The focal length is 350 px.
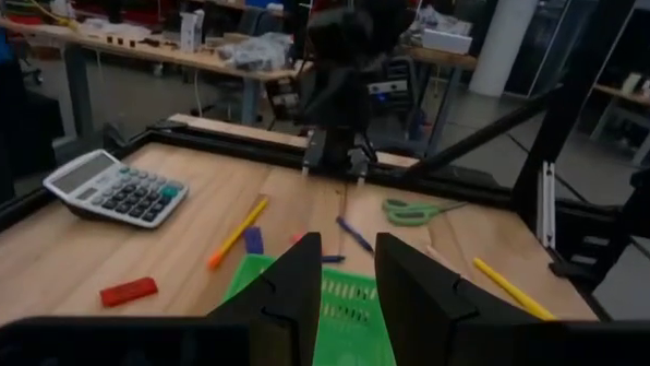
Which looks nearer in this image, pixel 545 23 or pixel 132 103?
pixel 132 103

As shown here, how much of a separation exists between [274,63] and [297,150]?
1235 millimetres

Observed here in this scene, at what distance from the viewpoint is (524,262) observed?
20.36 inches

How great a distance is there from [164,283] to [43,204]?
8.63 inches

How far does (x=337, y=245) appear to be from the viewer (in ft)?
1.570

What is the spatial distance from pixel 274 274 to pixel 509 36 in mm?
5646

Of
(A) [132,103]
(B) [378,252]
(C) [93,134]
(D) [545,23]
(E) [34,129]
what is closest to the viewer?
(B) [378,252]

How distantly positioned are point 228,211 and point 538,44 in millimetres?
5640

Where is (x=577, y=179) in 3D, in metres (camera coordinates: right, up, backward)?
(2.325, 0.029, -3.244)

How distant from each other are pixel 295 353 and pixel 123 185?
1.646ft

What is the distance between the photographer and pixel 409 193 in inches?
25.86

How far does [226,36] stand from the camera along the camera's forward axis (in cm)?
229.3

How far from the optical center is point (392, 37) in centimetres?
43.0

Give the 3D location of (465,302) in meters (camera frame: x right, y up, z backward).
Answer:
(0.026, -0.022, -0.064)

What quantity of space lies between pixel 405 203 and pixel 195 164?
37.1 cm

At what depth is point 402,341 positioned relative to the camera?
81 millimetres

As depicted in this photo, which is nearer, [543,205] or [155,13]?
[543,205]

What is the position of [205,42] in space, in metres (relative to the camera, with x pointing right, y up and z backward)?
(-0.720, 0.848, -2.133)

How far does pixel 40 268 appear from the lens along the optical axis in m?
0.353

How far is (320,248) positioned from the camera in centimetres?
9.4

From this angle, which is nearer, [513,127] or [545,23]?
[513,127]

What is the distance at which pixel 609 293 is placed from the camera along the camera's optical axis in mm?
1936

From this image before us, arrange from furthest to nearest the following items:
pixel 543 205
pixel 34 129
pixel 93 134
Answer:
1. pixel 93 134
2. pixel 34 129
3. pixel 543 205
